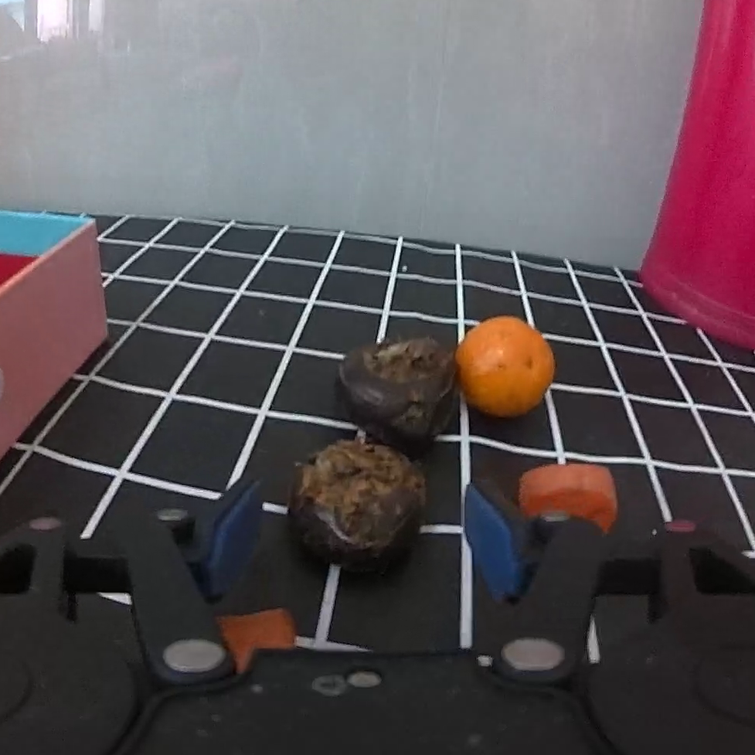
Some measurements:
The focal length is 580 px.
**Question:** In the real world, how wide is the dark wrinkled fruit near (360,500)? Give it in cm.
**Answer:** 3.7 cm

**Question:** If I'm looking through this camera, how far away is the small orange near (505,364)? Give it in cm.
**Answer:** 20.8 cm

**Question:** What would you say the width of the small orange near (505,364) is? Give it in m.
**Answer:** 0.038 m

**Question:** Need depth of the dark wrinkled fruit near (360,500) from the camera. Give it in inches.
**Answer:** 6.1 in

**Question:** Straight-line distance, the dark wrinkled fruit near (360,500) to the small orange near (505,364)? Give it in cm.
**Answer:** 8.3 cm

